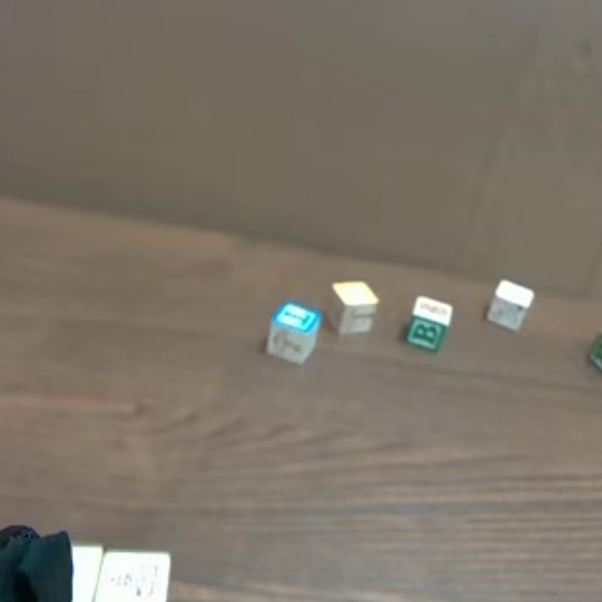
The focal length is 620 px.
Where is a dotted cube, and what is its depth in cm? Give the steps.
Pixel: (432, 312)
Edge pixels: (421, 346), (437, 300)
Size in pixels = sqrt((437 - 421)^2 + (346 - 300)^2) = 49 px
True size: about 4.0 cm
Depth = focal length * true size / size in pixels = 620 * 4.0 / 49 = 50.6 cm
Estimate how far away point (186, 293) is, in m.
0.514
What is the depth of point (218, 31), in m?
0.523
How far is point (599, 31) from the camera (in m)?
0.512
